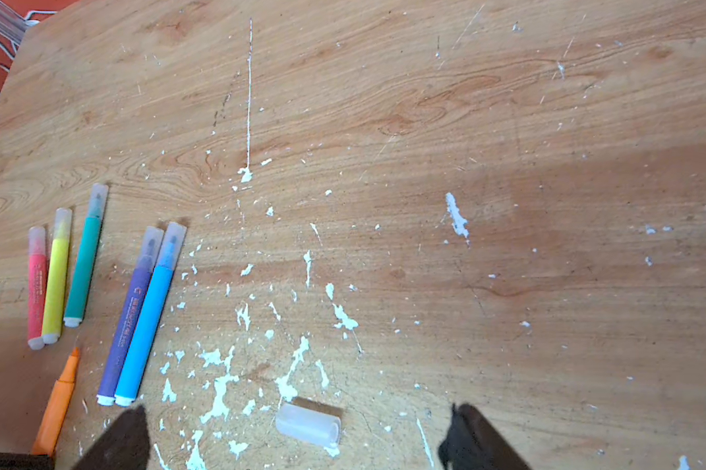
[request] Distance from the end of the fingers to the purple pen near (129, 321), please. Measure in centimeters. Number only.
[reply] 30.5
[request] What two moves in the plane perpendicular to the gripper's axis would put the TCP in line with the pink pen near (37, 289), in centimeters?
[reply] left 25.9, down 21.0
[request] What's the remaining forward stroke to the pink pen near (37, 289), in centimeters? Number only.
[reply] 29.2
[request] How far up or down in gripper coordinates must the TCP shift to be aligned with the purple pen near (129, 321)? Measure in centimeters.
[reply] down 17.3
